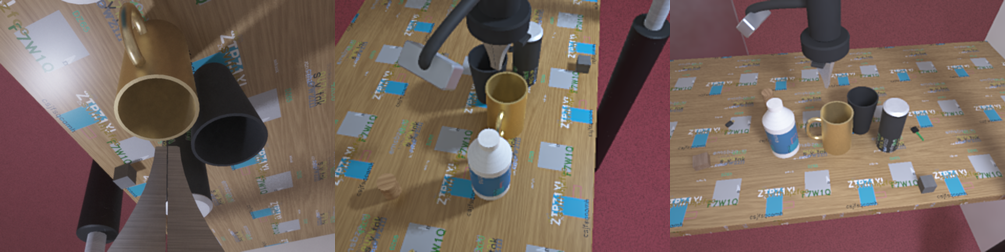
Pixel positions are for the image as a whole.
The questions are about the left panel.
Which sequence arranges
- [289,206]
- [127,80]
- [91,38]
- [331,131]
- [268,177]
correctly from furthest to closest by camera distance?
[289,206] > [268,177] > [331,131] > [91,38] > [127,80]

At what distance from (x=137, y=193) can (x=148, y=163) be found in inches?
3.62

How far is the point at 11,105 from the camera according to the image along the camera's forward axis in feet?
3.87

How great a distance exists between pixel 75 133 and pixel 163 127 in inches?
7.29

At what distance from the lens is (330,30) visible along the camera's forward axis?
287 millimetres

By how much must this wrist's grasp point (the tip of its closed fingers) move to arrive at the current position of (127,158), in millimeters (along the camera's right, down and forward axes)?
(-65, 39, 264)

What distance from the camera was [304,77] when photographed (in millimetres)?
327

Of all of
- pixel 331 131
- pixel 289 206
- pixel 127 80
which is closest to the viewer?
pixel 127 80

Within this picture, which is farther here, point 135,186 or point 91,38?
point 135,186

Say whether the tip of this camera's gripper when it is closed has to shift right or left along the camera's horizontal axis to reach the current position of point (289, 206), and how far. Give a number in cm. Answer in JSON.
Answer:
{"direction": "right", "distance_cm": 25.3}

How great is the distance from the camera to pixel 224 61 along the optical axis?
0.31 metres

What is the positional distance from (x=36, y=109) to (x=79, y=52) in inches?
40.76

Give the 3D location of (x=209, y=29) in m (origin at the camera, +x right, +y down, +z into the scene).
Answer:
(0.046, -0.104, 0.282)

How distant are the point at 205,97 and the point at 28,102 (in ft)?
3.71

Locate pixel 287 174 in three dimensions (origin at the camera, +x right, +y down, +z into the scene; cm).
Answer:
(21.4, 8.6, 46.4)

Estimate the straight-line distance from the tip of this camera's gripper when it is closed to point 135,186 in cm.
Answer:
33.7

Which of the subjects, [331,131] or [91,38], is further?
[331,131]

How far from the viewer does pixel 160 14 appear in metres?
0.27

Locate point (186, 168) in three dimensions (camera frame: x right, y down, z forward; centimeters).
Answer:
(2.0, 4.7, 28.6)

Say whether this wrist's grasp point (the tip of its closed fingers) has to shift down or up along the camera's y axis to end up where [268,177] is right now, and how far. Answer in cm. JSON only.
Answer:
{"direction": "down", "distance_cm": 7.9}

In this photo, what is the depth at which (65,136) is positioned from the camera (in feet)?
4.34

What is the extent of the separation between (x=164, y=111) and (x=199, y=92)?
42 millimetres

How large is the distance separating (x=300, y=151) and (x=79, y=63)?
358mm

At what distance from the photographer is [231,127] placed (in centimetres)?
29.7

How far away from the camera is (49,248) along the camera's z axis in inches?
86.47

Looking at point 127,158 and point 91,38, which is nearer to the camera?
point 91,38

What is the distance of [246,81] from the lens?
0.33 meters
